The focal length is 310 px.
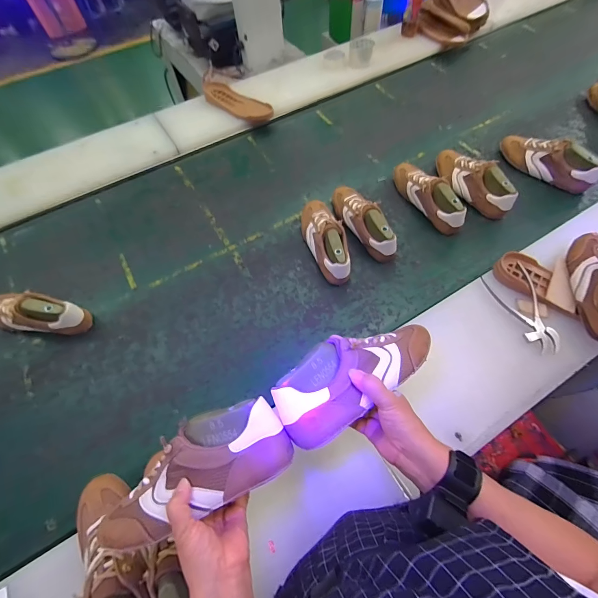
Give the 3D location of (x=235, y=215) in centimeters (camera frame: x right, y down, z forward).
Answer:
(-18.4, -23.9, 90.3)

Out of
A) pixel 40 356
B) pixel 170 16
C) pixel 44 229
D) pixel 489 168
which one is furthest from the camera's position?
pixel 170 16

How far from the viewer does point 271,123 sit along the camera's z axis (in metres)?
1.145

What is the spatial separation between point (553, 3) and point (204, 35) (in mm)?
1655

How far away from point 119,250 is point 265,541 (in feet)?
2.491

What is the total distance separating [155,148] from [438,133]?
3.079 ft

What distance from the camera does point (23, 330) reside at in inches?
28.71

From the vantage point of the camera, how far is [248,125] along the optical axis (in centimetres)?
106.1

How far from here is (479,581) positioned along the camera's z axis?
0.677 feet

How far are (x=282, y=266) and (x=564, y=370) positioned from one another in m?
0.625

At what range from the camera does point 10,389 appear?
67.6 cm

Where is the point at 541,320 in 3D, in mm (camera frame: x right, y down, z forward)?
(482, 43, 624)

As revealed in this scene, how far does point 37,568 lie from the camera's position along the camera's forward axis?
0.482 m

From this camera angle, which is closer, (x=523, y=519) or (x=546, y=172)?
(x=523, y=519)

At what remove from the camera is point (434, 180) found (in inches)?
31.78

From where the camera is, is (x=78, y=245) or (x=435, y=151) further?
(x=435, y=151)

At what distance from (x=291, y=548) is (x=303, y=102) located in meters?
1.292

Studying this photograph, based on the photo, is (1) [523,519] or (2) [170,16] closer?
(1) [523,519]

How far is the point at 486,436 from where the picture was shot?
21.40 inches

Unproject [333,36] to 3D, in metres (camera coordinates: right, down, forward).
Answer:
(0.176, -1.328, 1.591)

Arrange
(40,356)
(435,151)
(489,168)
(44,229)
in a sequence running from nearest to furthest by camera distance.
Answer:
1. (40,356)
2. (489,168)
3. (44,229)
4. (435,151)

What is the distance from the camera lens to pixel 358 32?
5.093 ft

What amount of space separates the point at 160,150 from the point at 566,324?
46.46 inches
